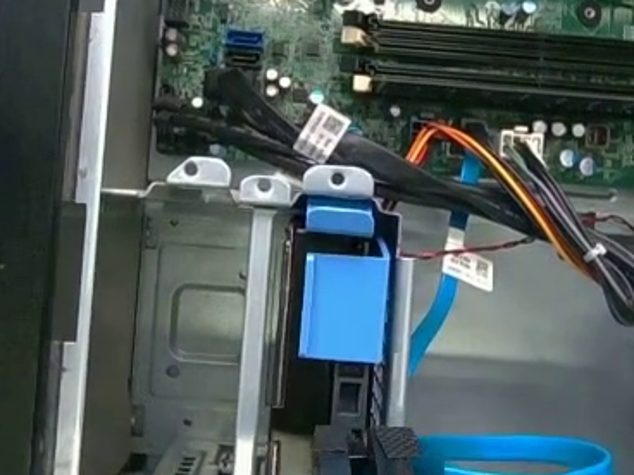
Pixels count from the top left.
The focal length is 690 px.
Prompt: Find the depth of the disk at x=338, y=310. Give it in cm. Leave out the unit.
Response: 16.8

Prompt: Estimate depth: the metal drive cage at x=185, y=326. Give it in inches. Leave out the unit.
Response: 12.7

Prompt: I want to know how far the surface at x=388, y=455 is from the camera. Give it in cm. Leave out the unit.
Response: 14.8

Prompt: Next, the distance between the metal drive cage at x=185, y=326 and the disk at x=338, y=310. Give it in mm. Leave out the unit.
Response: 170

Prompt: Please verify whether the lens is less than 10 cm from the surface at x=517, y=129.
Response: No.

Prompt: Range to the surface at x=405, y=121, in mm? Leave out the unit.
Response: 302

